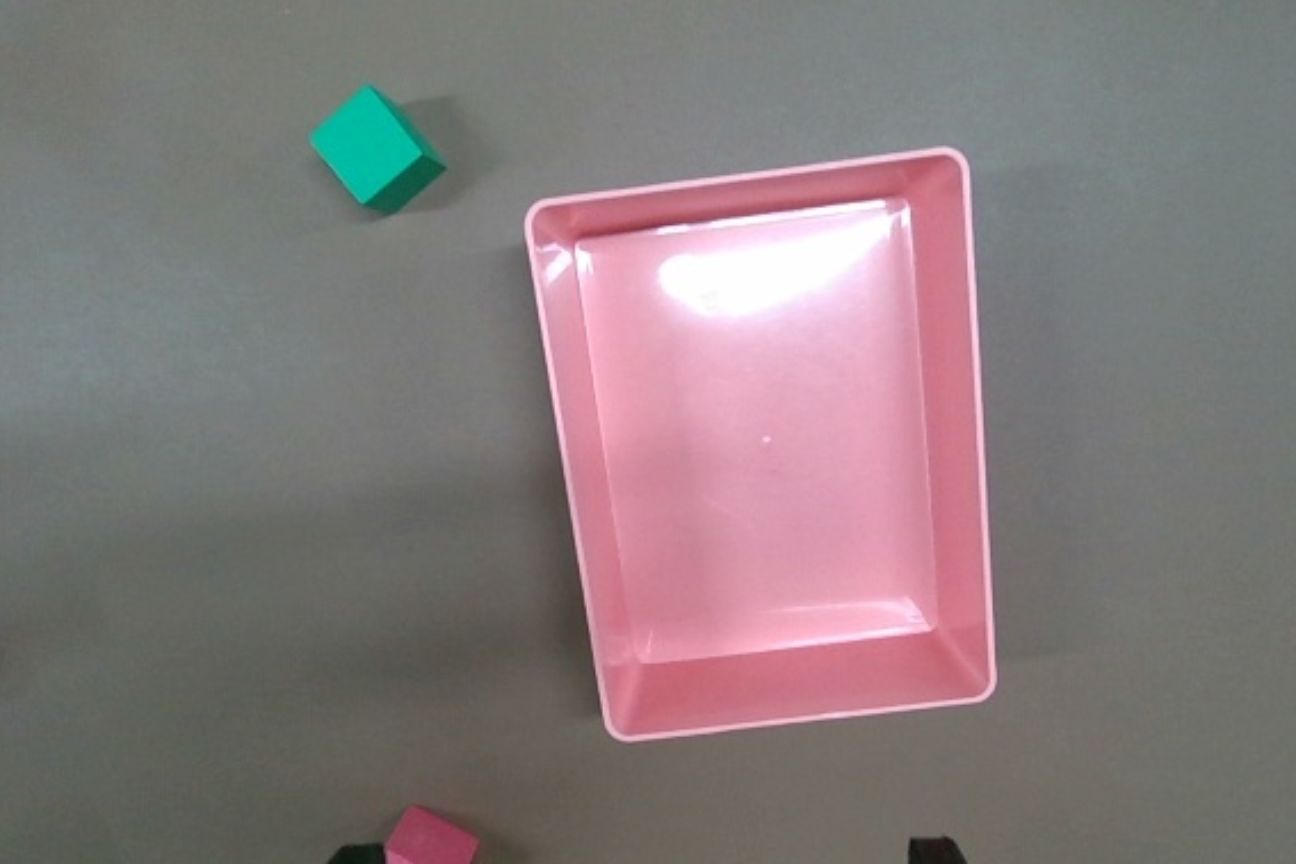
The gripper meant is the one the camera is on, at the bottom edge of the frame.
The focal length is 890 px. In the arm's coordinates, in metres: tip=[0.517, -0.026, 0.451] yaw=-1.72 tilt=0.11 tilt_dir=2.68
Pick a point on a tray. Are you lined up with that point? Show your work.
Tray: at (970, 438)
Going straight down, the gripper lands at: (708, 469)
Error right in the image ≈ 0.153 m
Error up in the image ≈ 0.032 m
Image right, in the arm's axes = (cos(yaw), sin(yaw)) = (cos(-1.72), sin(-1.72)) = (-0.149, -0.989)
Image up, in the arm's axes = (-sin(yaw), cos(yaw)) = (0.989, -0.149)
Move = error right × image right + error up × image up = 0.153 × (-0.149, -0.989) + 0.032 × (0.989, -0.149) = (0.009, -0.156) m
Target = tip + move = (0.517, -0.026) + (0.009, -0.156) = (0.526, -0.182) m
Length of the move = √(0.009² + (-0.156)²) = 0.156 m
Lined up (within 0.02 m)? 0.156 ≥ 0.02, so no
